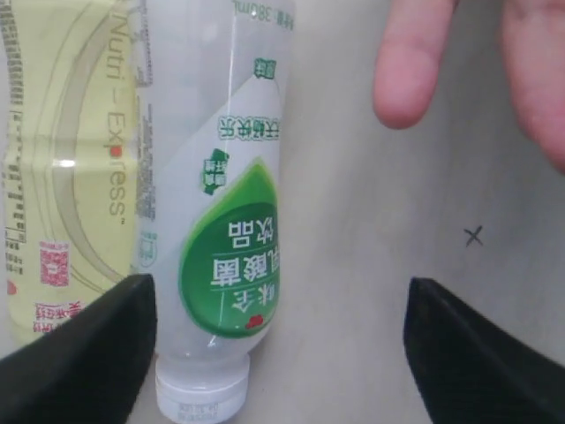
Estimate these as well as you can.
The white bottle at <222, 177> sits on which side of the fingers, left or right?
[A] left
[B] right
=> A
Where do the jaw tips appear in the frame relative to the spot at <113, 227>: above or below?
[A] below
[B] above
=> A
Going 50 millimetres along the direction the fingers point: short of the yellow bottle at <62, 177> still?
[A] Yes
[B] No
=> A
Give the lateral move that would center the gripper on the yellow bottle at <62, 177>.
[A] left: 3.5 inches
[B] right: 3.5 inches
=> A
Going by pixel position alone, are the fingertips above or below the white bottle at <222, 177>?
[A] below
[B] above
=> A
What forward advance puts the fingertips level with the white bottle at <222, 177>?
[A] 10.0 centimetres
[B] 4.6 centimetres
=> B
